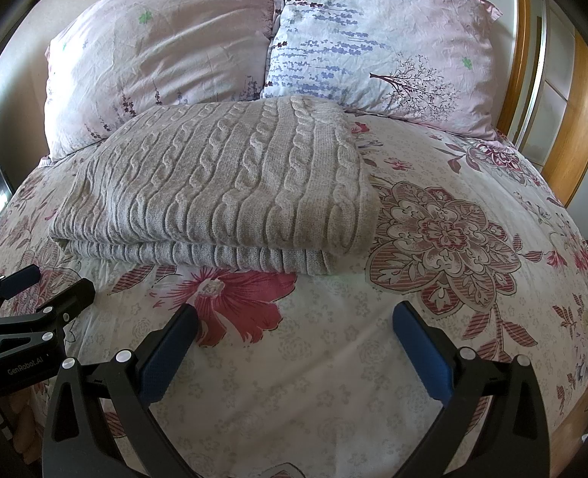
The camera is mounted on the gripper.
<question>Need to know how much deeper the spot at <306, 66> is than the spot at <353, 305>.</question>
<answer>around 14.5 centimetres</answer>
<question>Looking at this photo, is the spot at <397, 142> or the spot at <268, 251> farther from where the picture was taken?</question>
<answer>the spot at <397, 142></answer>
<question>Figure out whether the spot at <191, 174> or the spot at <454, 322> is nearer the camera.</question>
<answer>the spot at <454, 322></answer>
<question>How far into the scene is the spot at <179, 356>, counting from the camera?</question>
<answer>around 8.2 centimetres</answer>
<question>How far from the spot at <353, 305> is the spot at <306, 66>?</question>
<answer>around 31.0 centimetres</answer>
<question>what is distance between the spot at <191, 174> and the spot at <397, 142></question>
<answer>around 23.8 centimetres</answer>
